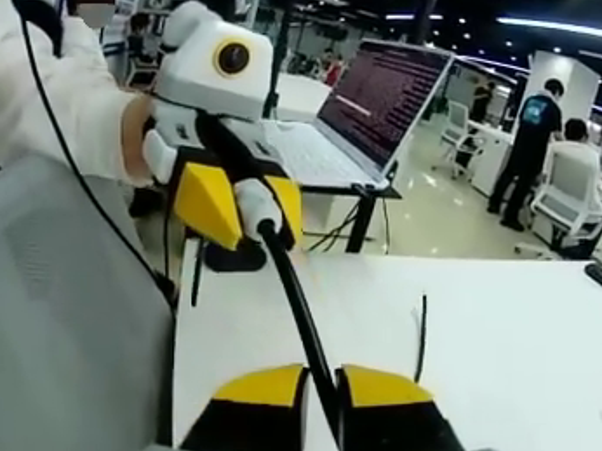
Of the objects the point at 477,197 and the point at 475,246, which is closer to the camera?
the point at 475,246

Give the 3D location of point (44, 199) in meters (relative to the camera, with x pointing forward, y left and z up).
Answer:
(0.239, 0.204, 0.017)

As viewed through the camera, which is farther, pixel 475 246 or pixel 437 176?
pixel 437 176

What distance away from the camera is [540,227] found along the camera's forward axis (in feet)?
9.598

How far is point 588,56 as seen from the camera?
3.911 m

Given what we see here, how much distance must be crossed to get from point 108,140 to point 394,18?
4.729 metres

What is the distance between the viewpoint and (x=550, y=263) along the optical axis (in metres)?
0.823

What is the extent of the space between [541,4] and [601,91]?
2.277 meters

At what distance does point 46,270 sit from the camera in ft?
0.747

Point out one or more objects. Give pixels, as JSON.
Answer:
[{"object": "cable", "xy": [298, 296]}]

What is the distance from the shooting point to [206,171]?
171 mm

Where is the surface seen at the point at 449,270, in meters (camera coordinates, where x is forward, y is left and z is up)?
(0.680, -0.292, -0.092)

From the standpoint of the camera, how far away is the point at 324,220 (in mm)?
2094

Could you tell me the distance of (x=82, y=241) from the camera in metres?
0.280

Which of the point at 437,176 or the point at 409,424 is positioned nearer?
the point at 409,424

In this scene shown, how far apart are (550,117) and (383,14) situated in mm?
2531

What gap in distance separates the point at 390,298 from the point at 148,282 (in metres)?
0.362

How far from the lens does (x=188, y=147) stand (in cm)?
18.5
